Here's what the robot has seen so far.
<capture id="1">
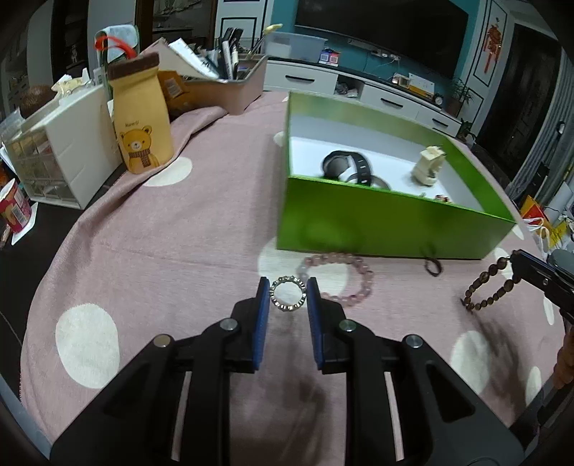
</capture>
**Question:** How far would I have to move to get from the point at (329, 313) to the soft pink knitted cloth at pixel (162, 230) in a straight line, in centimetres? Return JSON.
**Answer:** {"result_cm": 15.8}

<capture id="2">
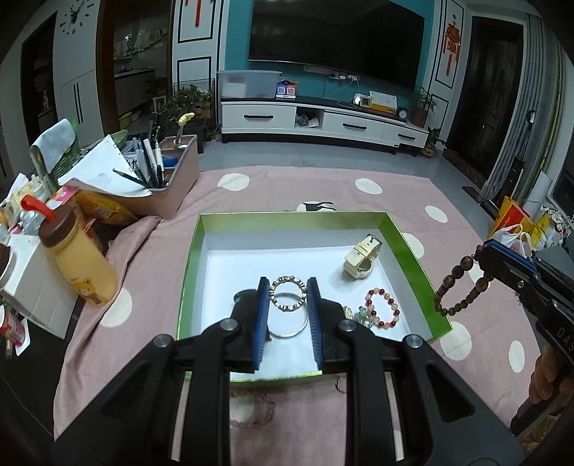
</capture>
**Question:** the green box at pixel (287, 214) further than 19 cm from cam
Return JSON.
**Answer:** {"result": true}

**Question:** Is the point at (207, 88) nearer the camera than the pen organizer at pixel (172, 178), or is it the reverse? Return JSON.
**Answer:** {"result": "pen organizer at pixel (172, 178)"}

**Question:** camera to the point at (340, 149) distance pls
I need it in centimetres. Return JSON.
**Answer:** {"result_cm": 186.3}

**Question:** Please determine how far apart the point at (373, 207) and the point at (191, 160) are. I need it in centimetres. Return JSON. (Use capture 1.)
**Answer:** {"result_cm": 21.6}

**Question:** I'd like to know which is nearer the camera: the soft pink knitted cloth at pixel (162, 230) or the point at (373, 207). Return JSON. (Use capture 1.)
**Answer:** {"result": "point at (373, 207)"}

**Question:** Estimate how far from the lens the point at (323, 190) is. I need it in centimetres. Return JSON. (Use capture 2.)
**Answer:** {"result_cm": 47.8}

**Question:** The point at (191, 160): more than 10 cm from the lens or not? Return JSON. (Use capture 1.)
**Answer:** {"result": true}

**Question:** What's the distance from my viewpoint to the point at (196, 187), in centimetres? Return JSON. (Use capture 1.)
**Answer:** {"result_cm": 21.3}

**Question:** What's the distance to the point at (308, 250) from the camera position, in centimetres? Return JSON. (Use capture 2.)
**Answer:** {"result_cm": 34.0}

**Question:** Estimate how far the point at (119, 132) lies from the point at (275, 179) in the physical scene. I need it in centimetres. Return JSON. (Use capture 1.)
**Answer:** {"result_cm": 19.3}

